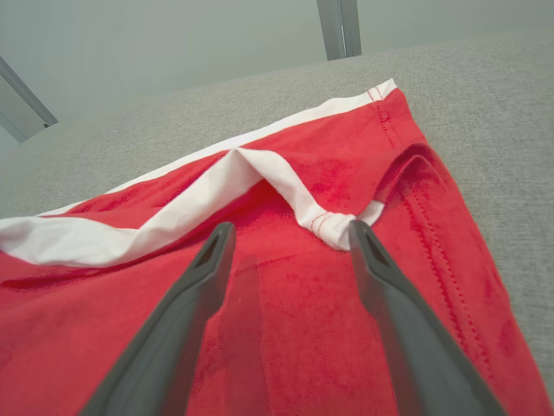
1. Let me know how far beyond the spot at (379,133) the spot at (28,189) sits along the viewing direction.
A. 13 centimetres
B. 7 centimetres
A
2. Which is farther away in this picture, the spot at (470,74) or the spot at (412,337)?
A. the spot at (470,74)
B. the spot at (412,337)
A
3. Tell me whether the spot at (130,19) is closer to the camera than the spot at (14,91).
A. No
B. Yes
B
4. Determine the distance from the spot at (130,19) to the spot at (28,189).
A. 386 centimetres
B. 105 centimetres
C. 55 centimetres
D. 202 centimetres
C
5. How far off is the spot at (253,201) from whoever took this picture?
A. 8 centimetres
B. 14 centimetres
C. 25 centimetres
B
